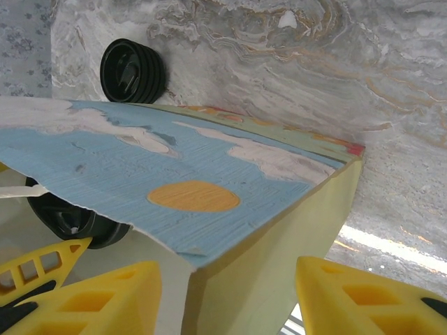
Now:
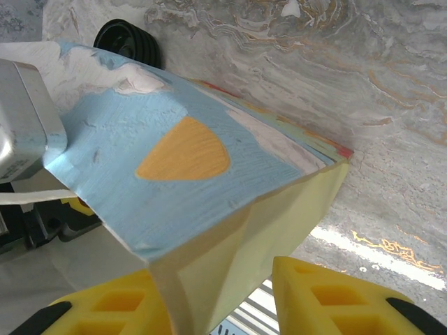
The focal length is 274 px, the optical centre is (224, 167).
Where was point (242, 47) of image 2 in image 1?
[242, 58]
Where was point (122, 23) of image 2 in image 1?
[126, 42]
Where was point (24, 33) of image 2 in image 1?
[34, 52]
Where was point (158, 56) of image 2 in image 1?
[162, 70]
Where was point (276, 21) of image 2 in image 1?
[273, 33]
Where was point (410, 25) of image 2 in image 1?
[404, 32]
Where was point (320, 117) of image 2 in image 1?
[321, 124]
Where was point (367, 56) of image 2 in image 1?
[364, 63]
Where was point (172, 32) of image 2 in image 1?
[174, 46]
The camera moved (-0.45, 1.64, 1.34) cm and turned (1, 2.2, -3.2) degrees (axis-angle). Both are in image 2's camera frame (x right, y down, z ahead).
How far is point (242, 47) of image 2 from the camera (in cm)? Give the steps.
Same point in image 1: (242, 58)
Lens distortion: small
With the camera's turn undone = (242, 58) rotated by (-1, -2.2, 3.2) degrees = (237, 65)
Shift in y = 65 − 47 = 18 px
Pixels from centre = 65 − 167 = -102 px
Depth = (focal length × move down − pixels from centre × move ahead) ÷ shift = (274 × 1.64 − (-102) × 1.34) ÷ 18 = (449.36 − (-136.68)) ÷ 18 = 586.04 ÷ 18 = 32.6 cm
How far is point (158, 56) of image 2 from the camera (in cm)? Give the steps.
Same point in image 1: (162, 70)
Lens distortion: small
With the camera's turn undone = (162, 70) rotated by (-1, -2.2, 3.2) degrees = (157, 71)
Shift in y = 71 − 56 = 15 px
Pixels from centre = 71 − 167 = -96 px
Depth = (focal length × move down − pixels from centre × move ahead) ÷ shift = (274 × 1.64 − (-96) × 1.34) ÷ 15 = (449.36 − (-128.64)) ÷ 15 = 578 ÷ 15 = 38.5 cm
